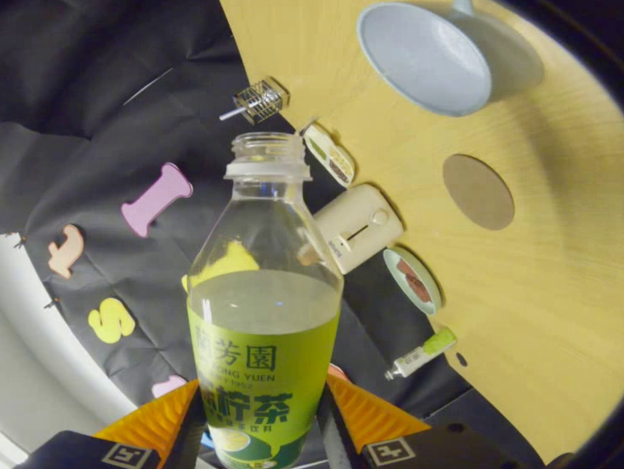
Query: From where this photo was taken, how far away is the uncapped bottle at (263, 310)? Roughly is fine.
Result: 80 mm
Query: distance camera the spot at (69, 267)
Roughly is fine.
Result: 825 mm
Query: The spot at (421, 248) is how far from the camera? Roughly is fine.
Result: 632 mm
Query: Which is nearer to the camera, would you say: the spot at (53, 147) or the spot at (306, 75)?
Result: The spot at (306, 75)
Query: Can you tell me which is farther away, the spot at (41, 251) or the spot at (346, 72)?
Result: The spot at (41, 251)
Query: What's the distance from my viewpoint to the spot at (128, 102)? Roughly is fine.
Result: 758 mm
Query: How far is the spot at (69, 267) from the spot at (346, 72)? Roughly is fine.
Result: 1264 mm
Query: If you stretched a string from the spot at (53, 147) straight to the uncapped bottle at (263, 310), how long would it be? Roughly is fine.
Result: 1215 mm
